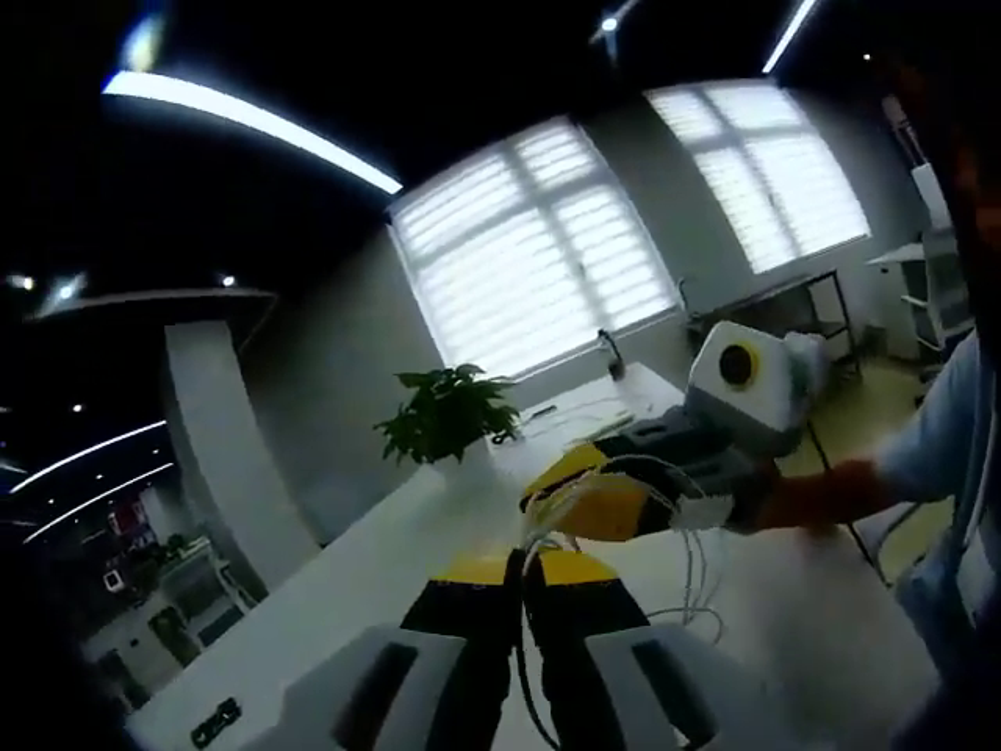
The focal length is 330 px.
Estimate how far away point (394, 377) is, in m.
2.584
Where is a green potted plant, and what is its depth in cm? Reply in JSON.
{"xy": [457, 407], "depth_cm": 81.1}
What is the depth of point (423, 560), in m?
0.569
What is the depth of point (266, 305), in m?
2.561
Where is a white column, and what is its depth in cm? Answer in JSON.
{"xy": [261, 507], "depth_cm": 187.6}
